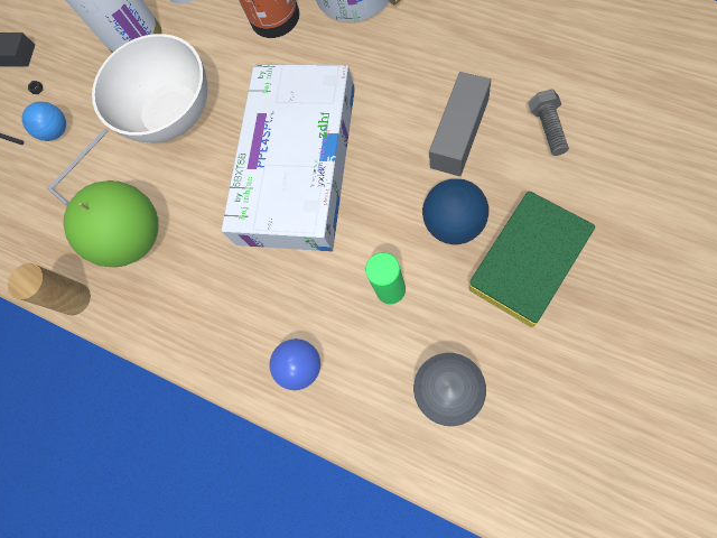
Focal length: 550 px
From the camera, the spot at x=388, y=72 is more distant than the ball at x=295, y=364 by eleven centimetres.
The z-distance from the camera to the spot at x=618, y=2 is fifty-four centimetres.
distance from the cylinder at x=385, y=277 to the ball at x=295, y=364 is roughly ten centimetres
The estimated depth of the spot at x=566, y=424 from the camera is forty-four centimetres.
Between the spot at x=78, y=2 and the cylinder at x=385, y=277, the object deeper in the scene is the spot at x=78, y=2.
